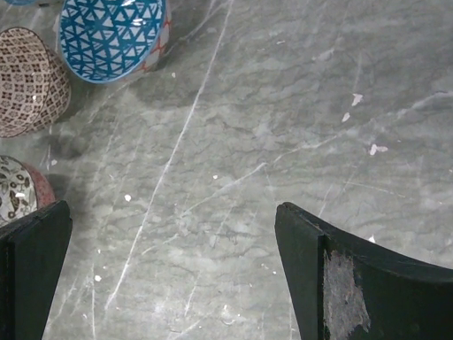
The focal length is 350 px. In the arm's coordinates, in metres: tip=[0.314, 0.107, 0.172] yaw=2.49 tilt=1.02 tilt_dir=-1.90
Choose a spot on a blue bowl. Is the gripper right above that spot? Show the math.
Blue bowl: at (112, 14)
Going straight down, the gripper lands at: (269, 197)
Offset right in the image ≈ -0.152 m
Offset up in the image ≈ 0.182 m
Image right, in the arm's axes = (cos(yaw), sin(yaw)) = (cos(2.49), sin(2.49)) = (-0.795, 0.606)
Image up, in the arm's axes = (-sin(yaw), cos(yaw)) = (-0.606, -0.795)
Move = offset right · image right + offset up · image up = -0.152 · (-0.795, 0.606) + 0.182 · (-0.606, -0.795) = (0.011, -0.237) m
Target = tip + move = (0.314, 0.107) + (0.011, -0.237) = (0.325, -0.130) m
Distance to move = √(0.011² + (-0.237)²) = 0.237 m
Lined up (within 0.02 m)? 0.237 ≥ 0.02, so no
